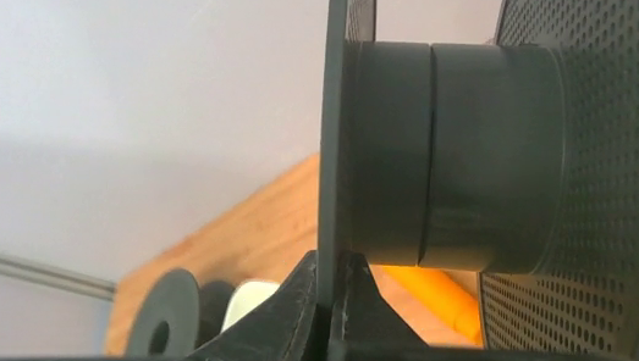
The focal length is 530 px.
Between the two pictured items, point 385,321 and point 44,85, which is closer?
point 385,321

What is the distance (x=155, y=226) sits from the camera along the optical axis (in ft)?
2.884

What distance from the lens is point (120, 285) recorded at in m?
1.052

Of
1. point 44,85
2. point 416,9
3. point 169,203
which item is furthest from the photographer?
point 169,203

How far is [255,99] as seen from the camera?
0.627 meters

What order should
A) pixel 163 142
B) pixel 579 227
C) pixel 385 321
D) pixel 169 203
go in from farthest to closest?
1. pixel 169 203
2. pixel 163 142
3. pixel 579 227
4. pixel 385 321

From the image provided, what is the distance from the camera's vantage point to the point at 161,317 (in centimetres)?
71.0

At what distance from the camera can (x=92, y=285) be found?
3.443ft

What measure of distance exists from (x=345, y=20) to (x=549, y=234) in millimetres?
93

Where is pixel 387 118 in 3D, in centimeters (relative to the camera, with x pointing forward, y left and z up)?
(15.2, -2.0, 1.8)

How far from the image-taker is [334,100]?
4.17 inches

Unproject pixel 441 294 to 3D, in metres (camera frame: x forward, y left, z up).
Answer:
(0.431, -0.103, -0.096)

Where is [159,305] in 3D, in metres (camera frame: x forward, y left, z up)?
(0.732, 0.221, -0.174)

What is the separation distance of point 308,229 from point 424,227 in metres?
0.498

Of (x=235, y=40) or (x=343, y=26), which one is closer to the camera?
(x=343, y=26)

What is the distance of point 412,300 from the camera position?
0.485 m

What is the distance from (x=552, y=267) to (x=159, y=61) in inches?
20.22

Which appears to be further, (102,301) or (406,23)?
(102,301)

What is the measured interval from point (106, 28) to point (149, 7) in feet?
0.183

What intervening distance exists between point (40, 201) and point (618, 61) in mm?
855

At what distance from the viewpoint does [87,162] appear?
2.403 ft

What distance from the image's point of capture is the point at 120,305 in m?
1.015

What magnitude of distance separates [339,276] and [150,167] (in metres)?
0.674
